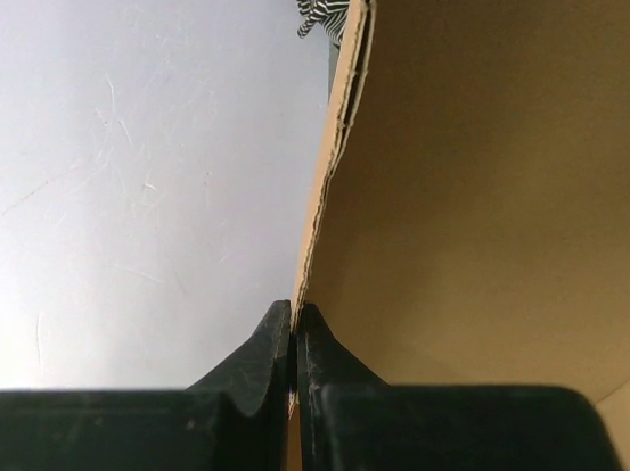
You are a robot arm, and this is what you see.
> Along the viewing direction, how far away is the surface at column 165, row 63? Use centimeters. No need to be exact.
62 cm.
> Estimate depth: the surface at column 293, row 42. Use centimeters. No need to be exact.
67 cm.
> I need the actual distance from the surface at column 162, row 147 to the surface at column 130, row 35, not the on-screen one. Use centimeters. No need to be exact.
15 cm.
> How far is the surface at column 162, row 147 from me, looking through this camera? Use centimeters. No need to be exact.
65 cm.
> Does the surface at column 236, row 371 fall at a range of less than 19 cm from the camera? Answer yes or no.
Yes.
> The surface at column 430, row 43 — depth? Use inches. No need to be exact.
5 in.
